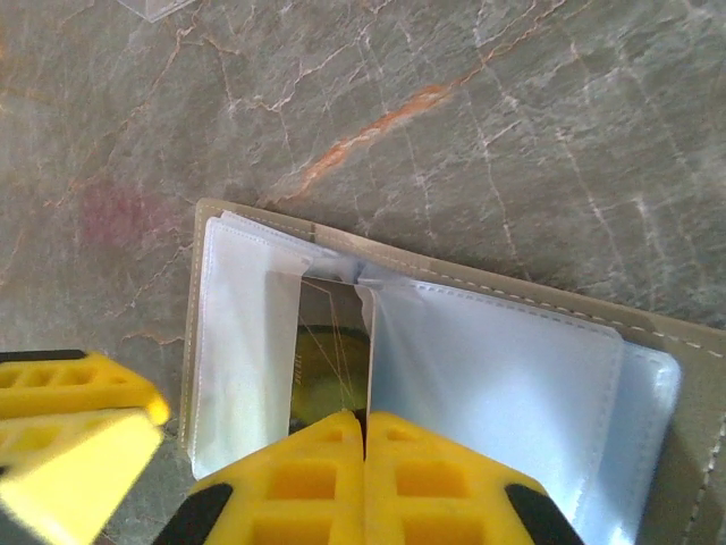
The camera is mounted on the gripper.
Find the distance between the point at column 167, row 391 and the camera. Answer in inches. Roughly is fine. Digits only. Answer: 8
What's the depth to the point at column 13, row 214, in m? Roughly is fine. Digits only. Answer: 0.32
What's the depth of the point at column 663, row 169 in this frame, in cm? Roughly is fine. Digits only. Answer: 8
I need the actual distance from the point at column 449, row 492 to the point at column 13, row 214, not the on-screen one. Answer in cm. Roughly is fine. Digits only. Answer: 38
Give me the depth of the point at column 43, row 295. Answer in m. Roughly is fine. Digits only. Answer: 0.28
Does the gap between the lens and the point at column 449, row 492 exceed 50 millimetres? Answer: Yep.
